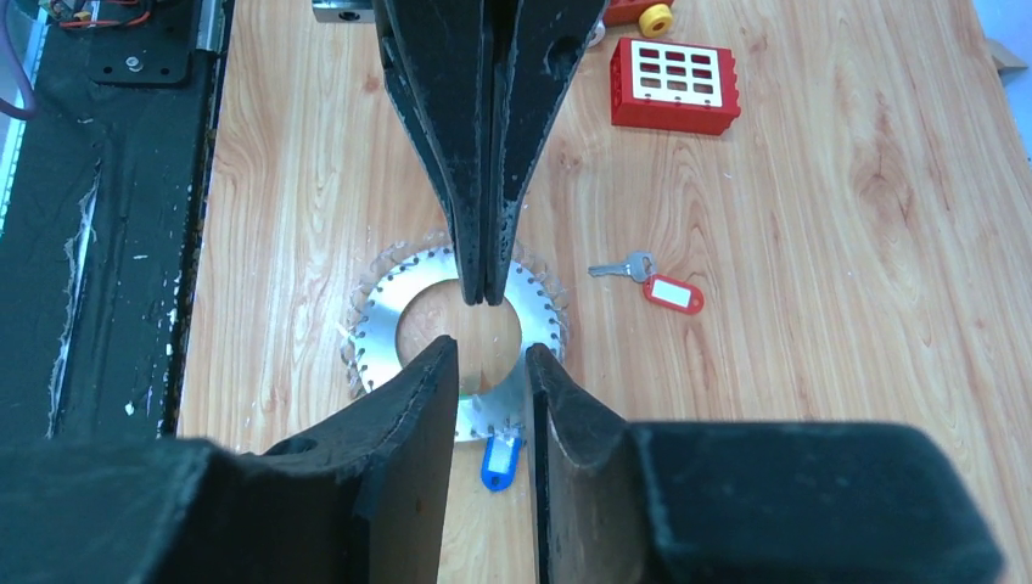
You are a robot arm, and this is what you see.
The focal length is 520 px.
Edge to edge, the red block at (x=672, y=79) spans 6.8 cm.
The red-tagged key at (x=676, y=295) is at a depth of 39.6 cm.
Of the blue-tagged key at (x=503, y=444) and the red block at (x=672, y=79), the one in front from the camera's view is the blue-tagged key.
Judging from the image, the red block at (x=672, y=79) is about 10.2 cm long.
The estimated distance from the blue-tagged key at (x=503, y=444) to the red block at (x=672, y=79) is 31.1 cm.
